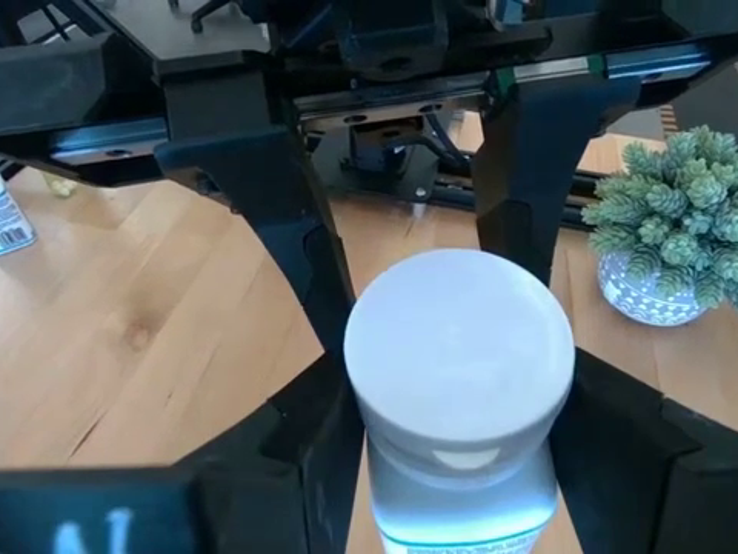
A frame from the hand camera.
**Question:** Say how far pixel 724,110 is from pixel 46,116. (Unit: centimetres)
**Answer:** Around 306.5 cm.

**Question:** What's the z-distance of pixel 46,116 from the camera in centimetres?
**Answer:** Estimated at 11.0 cm.

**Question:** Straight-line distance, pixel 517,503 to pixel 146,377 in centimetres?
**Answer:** 32.8 cm

